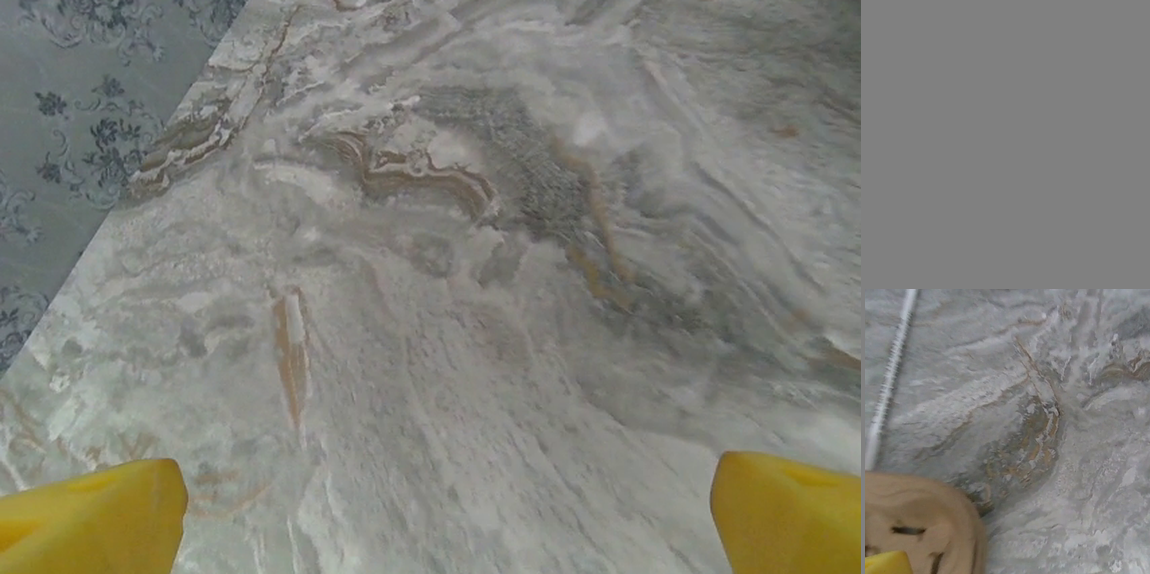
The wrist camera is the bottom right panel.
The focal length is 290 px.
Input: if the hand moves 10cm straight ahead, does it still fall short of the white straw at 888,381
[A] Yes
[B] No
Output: [A]
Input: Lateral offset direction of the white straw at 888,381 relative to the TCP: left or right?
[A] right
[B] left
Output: [B]
